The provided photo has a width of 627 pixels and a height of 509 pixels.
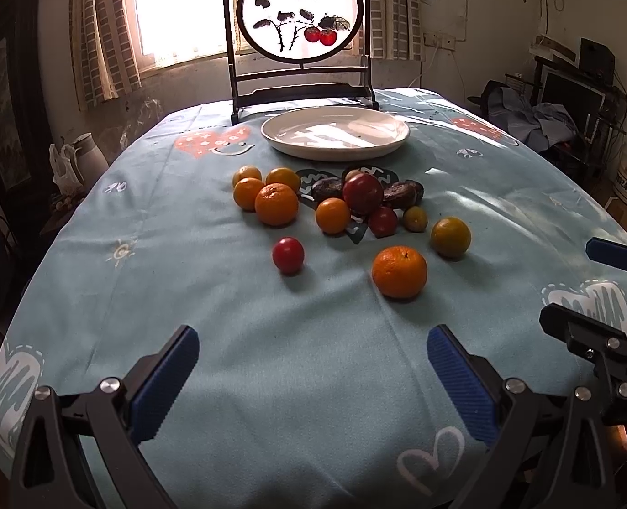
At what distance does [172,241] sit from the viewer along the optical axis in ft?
0.919

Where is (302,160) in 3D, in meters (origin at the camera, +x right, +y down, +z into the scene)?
(-0.017, -0.139, 0.401)

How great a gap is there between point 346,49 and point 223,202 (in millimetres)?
1157

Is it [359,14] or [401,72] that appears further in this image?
[401,72]

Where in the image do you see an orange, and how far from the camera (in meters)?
(399, 272), 0.202 meters

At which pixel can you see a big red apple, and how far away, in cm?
[363,193], 25.4 cm

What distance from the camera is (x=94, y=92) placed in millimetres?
752

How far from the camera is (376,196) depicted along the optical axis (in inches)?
10.16

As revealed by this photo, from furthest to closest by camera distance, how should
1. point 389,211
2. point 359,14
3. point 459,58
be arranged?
point 459,58 > point 359,14 > point 389,211

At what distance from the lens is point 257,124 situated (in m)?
0.531

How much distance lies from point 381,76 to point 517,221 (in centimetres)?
118.0

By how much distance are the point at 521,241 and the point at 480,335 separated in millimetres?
150

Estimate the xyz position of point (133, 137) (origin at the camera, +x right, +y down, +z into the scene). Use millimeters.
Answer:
(-797, -510, 971)

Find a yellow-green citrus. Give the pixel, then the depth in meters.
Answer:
[450,236], 0.232 meters

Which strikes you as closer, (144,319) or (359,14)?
(144,319)

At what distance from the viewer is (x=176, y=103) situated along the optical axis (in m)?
1.065

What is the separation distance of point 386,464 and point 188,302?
0.193 m

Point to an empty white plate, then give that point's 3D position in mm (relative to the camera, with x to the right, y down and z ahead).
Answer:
[335, 134], at (41, -219, 478)

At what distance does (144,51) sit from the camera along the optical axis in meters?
0.896

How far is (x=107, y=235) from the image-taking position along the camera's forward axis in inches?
11.50

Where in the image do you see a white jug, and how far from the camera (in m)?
(80,153), 0.726 m

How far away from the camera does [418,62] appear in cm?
108.0

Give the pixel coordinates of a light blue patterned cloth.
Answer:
(221,304)
